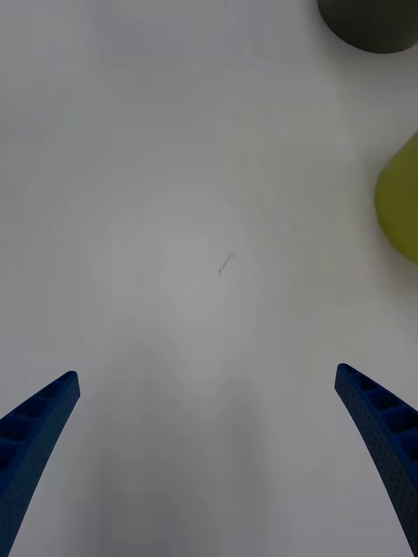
Q: Work out whether the point at [266, 533] or the point at [402, 248] is the more distant one. Format: JSON
A: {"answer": "point at [402, 248]"}
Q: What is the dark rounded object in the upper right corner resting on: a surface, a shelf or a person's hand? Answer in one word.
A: Surface
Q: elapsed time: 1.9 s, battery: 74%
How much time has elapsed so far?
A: The elapsed time is 1.9 s.
Q: Tell me the distance from the viewpoint to the point at [400, 210]. I need it in centimeters. Format: JSON
A: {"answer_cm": 35.4}
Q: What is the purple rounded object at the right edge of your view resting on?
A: The rounded object at the right edge is yellow-green, not purple, and it appears to rest on a white surface.
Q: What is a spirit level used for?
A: A spirit level is used to check whether a surface is perfectly horizontal or vertical.
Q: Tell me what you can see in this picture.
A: Two blue gripper fingers reach in at the lower corners over a mostly bare white surface with a small dark mark, and a dark grey rounded object and a yellow-green one are partly visible on the right.
